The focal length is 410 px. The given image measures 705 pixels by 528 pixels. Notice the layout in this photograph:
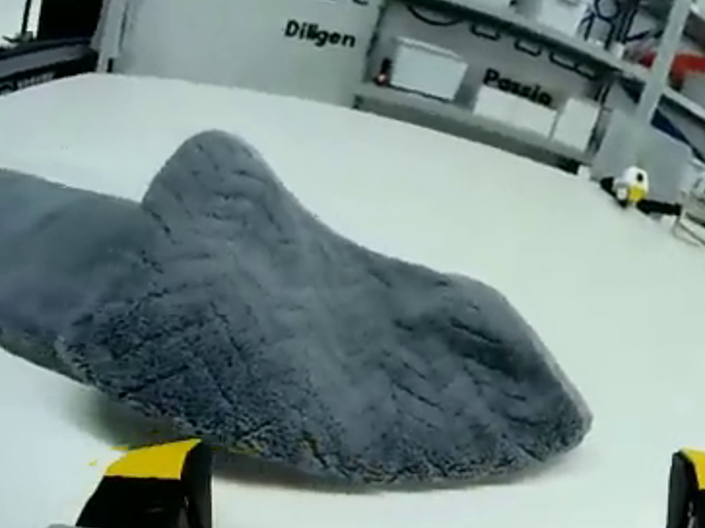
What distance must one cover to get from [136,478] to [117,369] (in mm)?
70

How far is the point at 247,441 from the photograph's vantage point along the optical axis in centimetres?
14.2

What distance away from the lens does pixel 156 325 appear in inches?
5.72

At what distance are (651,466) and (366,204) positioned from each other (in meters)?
0.34

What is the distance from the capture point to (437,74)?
1979 mm

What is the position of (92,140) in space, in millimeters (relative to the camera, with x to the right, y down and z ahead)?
(-346, -155, 440)

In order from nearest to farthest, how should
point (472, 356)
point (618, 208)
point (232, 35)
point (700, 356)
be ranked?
point (472, 356) < point (700, 356) < point (618, 208) < point (232, 35)

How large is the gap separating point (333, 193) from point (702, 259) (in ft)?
2.28

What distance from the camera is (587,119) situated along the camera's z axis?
1926 millimetres

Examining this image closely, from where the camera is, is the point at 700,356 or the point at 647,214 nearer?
the point at 700,356

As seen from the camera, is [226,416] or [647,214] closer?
[226,416]

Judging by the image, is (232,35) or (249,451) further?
(232,35)

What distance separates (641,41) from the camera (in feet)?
6.33

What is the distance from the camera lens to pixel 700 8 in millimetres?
1324

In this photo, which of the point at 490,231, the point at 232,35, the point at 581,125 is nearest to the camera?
the point at 490,231

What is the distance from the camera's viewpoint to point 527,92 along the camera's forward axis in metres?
2.28

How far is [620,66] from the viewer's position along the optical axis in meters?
1.59

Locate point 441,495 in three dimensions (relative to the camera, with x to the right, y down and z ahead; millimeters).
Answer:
(34, 99, 152)

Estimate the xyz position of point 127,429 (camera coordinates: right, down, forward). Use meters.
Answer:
(-0.101, 0.070, 0.149)

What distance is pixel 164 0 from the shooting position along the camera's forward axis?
6.861 feet

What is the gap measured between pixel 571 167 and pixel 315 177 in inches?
93.01

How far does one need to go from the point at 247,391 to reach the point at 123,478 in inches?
2.93

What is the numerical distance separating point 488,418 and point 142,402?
6.00 inches
